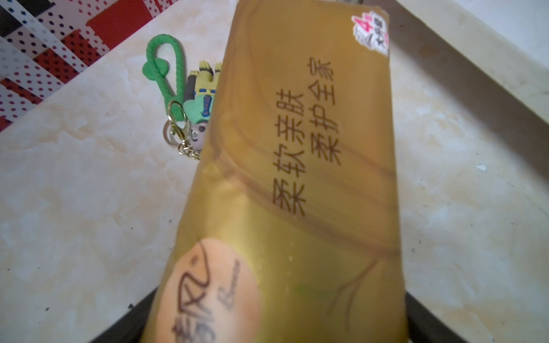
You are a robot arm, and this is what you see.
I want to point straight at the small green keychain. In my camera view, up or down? Up
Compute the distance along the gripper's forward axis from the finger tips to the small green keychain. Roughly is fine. ~9 centimetres
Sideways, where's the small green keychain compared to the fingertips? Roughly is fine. Left: 6 centimetres
